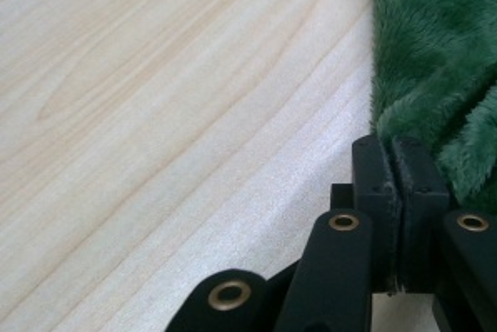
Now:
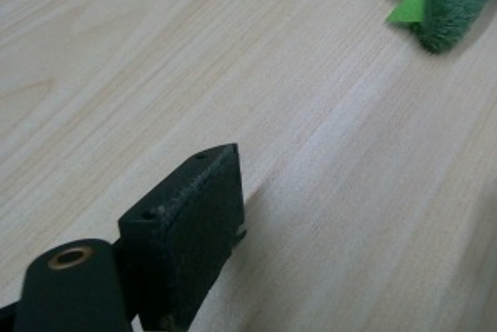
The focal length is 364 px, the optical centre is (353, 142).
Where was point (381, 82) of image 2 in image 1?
out of view
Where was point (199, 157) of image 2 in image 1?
on the gripper
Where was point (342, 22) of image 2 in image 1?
out of view
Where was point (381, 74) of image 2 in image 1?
out of view
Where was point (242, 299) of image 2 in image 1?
out of view
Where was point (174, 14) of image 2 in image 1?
out of view
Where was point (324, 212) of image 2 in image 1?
out of view
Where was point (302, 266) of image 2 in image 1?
out of view
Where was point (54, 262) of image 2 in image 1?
on the gripper
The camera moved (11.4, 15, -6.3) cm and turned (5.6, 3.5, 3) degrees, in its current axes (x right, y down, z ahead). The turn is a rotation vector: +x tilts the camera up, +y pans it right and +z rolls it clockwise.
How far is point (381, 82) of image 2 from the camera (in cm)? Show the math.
Match in image 1: out of view, so can't triangulate
Depth by eye ≈ 12.5 cm
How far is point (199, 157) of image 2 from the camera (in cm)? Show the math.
Match in image 1: it moves with the camera, so can't triangulate
Depth by eye ≈ 7.9 cm
